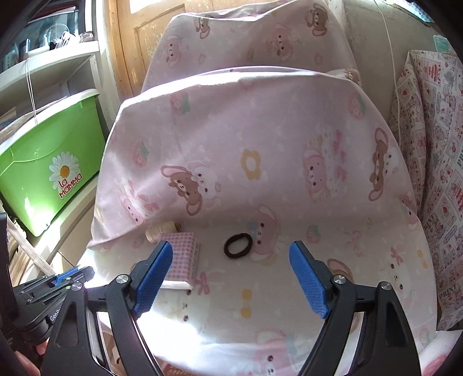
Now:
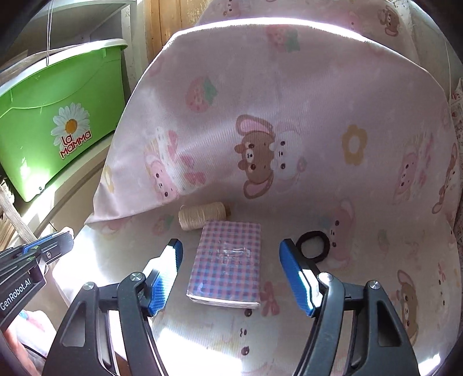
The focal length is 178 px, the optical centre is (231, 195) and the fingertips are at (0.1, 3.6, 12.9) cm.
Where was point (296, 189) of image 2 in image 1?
[219, 204]
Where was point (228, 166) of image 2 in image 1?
[171, 196]
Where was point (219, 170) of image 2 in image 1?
[166, 199]
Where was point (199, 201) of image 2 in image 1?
[160, 221]
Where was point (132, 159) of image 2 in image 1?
[112, 199]
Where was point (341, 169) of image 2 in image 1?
[247, 184]
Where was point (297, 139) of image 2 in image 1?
[208, 170]
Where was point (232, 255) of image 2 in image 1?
[175, 254]
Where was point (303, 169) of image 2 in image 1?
[220, 190]
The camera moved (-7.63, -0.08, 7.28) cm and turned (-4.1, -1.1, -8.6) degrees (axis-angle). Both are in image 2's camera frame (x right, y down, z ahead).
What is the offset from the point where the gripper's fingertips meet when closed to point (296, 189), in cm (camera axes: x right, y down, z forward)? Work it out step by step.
In image 1: (219, 204)
Lens distortion: small
With the camera's turn undone = (219, 204) rotated by (4.1, 1.1, 8.6) degrees = (222, 190)
Shift in x = 222 − 296 = -74 px
Pixels from centre = 222 − 231 = -9 px
Depth = (focal length × move right − pixels from centre × move ahead) ÷ shift = (178 × (-7.63) − (-9) × 7.28) ÷ (-74) = (-1358.14 − (-65.52)) ÷ (-74) = -1292.62 ÷ (-74) = 17.5 cm
Right of the camera ≈ 6.7 cm
Down from the camera ≈ -0.6 cm
From the fingertips = (right, down, depth) − fingertips = (6.7, -0.6, 17.5) − (0.1, 3.6, 12.9) = (6.6, -4.2, 4.6) cm
Is that point where the fingertips would close? no
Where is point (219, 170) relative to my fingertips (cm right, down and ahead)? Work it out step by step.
In image 1: (166, 199)
Lens distortion: too large to triangulate
Depth ≈ 17.6 cm
Right of the camera = (x − centre x) × depth ÷ focal length = (219 − 231) × 17.6 ÷ 178 = -1.2 cm
Down from the camera = (y − centre y) × depth ÷ focal length = (170 − 195) × 17.6 ÷ 178 = -2.5 cm
From the fingertips = (right, down, depth) − fingertips = (-1.2, -2.5, 17.6) − (0.1, 3.6, 12.9) = (-1.3, -6.1, 4.7) cm
Is that point where the fingertips would close? no
